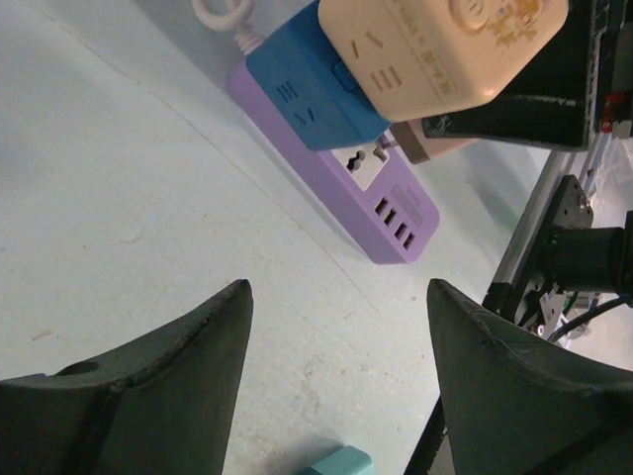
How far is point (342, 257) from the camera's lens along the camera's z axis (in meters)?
0.279

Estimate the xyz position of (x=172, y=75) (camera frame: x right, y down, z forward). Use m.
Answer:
(-0.074, -0.083, 0.224)

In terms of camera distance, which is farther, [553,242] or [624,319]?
[624,319]

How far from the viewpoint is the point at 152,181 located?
0.711 ft

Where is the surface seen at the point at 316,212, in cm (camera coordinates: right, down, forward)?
(0.1, -1.6, 27.0)

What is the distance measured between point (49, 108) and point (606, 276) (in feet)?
1.375

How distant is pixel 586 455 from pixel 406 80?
0.124 m

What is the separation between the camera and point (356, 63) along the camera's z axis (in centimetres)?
15.5

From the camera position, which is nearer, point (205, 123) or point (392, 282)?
point (205, 123)

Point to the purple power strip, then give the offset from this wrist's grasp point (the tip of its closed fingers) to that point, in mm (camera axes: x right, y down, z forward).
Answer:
(423, 208), offset (64, -37, 131)

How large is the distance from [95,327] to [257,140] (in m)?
0.128

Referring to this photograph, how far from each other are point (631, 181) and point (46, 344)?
678 mm

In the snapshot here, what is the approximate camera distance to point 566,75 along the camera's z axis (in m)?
0.169

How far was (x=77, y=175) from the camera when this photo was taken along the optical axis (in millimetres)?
199

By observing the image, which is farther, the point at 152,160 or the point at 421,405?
the point at 421,405

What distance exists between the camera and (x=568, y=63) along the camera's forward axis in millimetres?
165

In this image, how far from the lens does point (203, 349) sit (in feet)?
0.328

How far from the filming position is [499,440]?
0.257 ft
